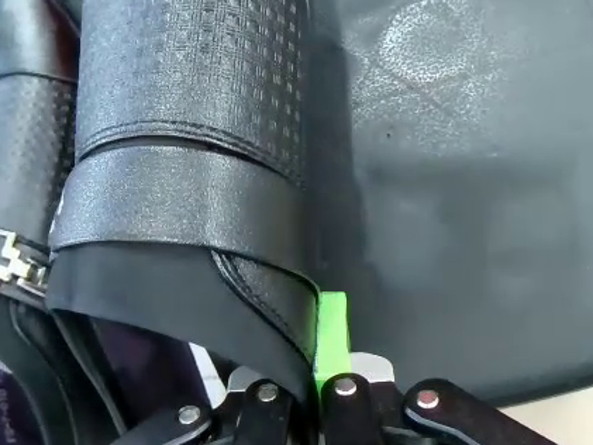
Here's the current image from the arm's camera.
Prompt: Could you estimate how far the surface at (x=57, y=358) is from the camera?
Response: 17.3 cm

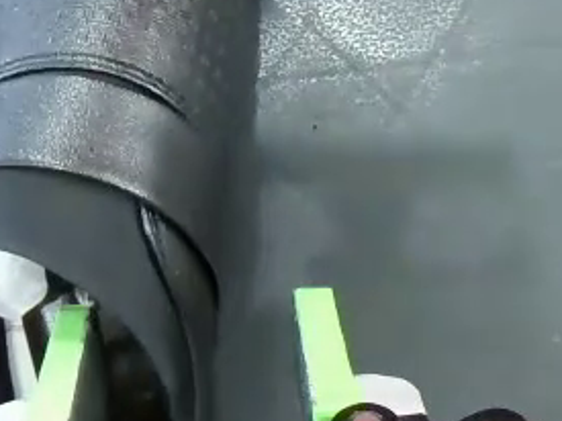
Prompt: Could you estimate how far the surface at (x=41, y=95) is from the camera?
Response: 14.1 cm

